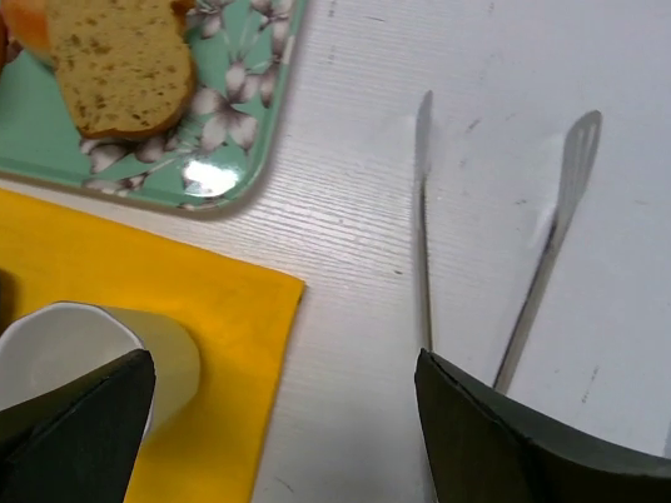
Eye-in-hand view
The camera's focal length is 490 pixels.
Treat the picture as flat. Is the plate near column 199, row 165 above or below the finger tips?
Above
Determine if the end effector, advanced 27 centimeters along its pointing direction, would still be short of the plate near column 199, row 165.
No
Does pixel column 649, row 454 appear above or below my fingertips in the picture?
Below
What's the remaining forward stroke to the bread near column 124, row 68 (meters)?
0.221 meters
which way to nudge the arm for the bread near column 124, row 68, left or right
Left
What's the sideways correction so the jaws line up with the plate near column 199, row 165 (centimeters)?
6.7 centimeters left
